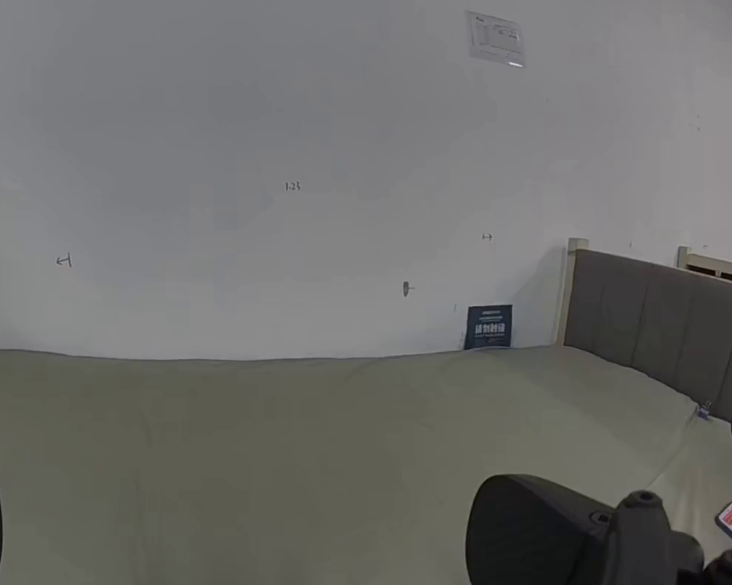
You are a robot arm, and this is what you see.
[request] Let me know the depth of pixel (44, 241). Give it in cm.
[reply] 88.7 cm.
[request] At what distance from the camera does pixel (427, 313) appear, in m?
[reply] 1.266 m.
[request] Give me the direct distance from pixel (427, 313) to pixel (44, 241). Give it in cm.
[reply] 113.0 cm.
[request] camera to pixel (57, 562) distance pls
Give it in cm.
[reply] 32.1 cm.
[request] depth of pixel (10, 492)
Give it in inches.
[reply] 15.5 in.
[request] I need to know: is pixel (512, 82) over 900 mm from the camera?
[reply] Yep.
